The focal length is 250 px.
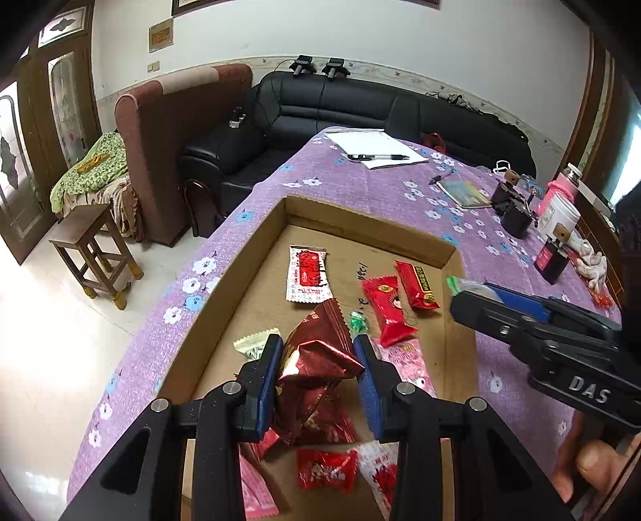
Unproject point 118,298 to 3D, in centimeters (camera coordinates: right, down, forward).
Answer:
(-100.7, 11.5, 95.0)

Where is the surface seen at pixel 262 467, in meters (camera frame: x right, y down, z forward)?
(-0.037, 0.129, 0.126)

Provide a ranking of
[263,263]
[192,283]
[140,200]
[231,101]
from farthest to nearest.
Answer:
[231,101], [140,200], [263,263], [192,283]

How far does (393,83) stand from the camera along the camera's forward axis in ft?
3.72

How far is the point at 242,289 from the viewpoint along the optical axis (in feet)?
0.70

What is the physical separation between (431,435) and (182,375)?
0.16 meters

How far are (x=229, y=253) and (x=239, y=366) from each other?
11.8 centimetres

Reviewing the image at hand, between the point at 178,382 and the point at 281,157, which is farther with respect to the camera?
the point at 281,157

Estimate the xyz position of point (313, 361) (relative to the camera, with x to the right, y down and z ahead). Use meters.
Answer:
(-0.002, 0.035, 0.096)

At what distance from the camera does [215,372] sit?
0.551 feet

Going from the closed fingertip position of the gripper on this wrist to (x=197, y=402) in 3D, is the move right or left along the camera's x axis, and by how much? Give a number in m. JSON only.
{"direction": "left", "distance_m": 0.043}

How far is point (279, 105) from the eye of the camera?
118.7 cm

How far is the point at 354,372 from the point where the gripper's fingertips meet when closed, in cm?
4.1

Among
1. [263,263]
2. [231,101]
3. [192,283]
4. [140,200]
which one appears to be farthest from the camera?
[231,101]

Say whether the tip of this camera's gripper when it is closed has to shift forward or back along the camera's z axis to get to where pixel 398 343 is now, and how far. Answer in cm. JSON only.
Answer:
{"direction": "forward", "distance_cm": 5.7}

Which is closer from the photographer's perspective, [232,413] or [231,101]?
[232,413]

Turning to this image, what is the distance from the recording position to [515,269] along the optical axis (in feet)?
0.93

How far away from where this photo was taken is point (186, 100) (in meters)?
0.85

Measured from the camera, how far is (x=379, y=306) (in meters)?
0.20

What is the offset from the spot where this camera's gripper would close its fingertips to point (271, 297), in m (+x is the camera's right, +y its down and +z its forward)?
(-0.041, -0.016, 0.087)

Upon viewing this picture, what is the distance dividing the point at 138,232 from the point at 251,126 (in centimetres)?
89.9

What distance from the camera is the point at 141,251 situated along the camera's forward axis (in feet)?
4.04

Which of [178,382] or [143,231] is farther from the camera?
[143,231]

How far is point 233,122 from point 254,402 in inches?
58.81

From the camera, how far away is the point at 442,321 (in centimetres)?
21.9

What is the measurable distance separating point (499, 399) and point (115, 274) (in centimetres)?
142.8

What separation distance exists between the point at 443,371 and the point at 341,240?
175mm
